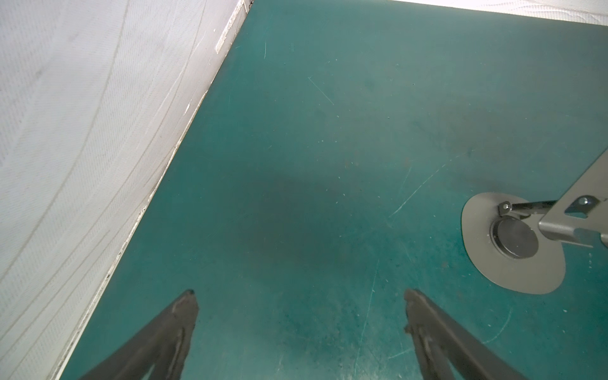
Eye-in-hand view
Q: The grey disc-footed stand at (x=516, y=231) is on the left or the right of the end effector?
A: Easy: right.
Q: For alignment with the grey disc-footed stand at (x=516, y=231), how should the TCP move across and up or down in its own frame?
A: Move the gripper 196mm right and 33mm down.
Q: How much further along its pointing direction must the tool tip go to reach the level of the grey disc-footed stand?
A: About 90mm along the axis.
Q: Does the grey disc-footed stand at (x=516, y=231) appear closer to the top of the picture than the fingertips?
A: Yes.
